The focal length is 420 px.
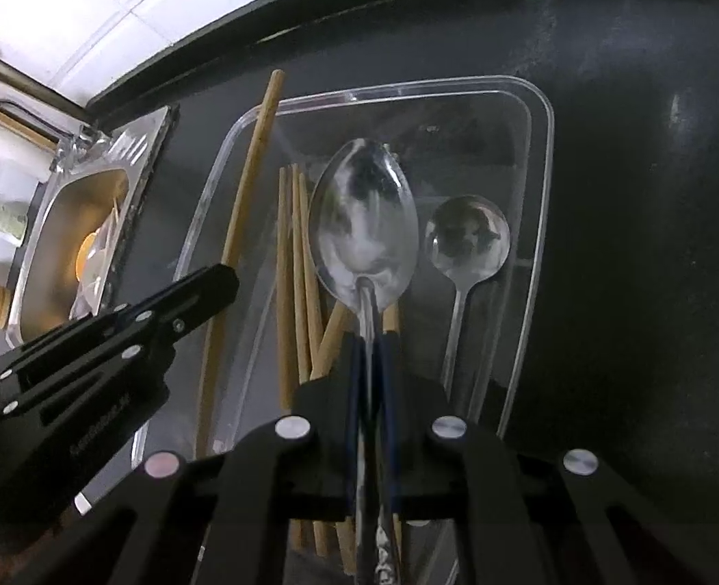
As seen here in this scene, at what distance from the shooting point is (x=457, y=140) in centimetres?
20.3

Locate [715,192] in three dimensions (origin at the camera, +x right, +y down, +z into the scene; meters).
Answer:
(0.167, -0.041, 0.138)

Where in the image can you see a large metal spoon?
(365, 220)

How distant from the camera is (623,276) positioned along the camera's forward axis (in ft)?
0.52

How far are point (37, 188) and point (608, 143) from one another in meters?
1.06

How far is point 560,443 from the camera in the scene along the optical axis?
15.9cm

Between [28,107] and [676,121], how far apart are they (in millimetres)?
874

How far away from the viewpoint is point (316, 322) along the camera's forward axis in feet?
0.74

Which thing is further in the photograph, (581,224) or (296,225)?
(296,225)

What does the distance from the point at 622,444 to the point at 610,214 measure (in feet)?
0.34

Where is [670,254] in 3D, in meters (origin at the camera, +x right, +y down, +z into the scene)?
(0.139, -0.013, 0.148)

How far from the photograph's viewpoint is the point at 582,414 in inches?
6.18

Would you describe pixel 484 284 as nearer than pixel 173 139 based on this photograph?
Yes

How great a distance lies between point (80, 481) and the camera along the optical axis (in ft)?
0.28

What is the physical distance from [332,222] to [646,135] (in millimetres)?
162

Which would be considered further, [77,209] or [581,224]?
[77,209]

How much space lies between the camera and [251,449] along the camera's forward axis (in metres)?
0.08

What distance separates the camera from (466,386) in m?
0.19
